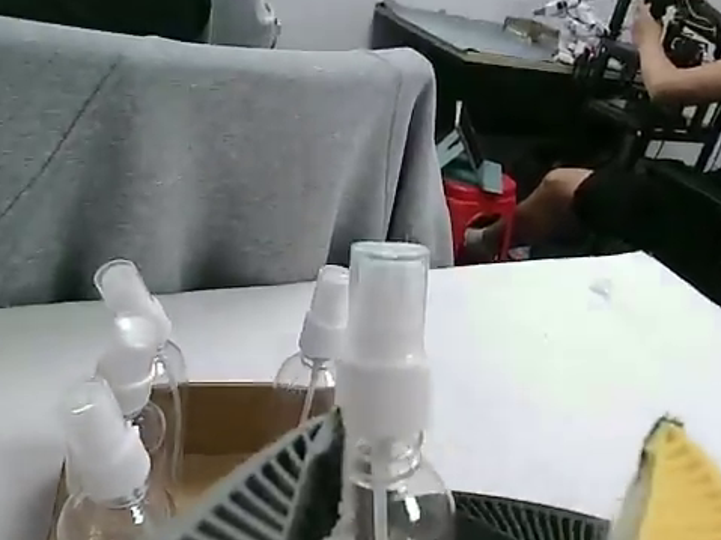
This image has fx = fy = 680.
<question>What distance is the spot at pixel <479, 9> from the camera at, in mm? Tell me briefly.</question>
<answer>The range from the camera to the spot at pixel <479, 9> is 2420 mm.</answer>
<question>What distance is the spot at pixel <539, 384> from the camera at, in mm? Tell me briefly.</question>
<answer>The range from the camera to the spot at pixel <539, 384> is 530 mm.</answer>
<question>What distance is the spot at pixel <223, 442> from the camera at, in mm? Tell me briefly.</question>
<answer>The range from the camera to the spot at pixel <223, 442> is 412 mm.</answer>
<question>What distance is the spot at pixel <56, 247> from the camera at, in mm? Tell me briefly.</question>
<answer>The range from the camera to the spot at pixel <56, 247> is 528 mm.</answer>
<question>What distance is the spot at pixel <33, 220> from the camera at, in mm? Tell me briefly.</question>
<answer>The range from the camera to the spot at pixel <33, 220> is 510 mm.</answer>
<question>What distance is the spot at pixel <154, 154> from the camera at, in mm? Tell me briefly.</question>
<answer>The range from the camera to the spot at pixel <154, 154> is 510 mm.</answer>
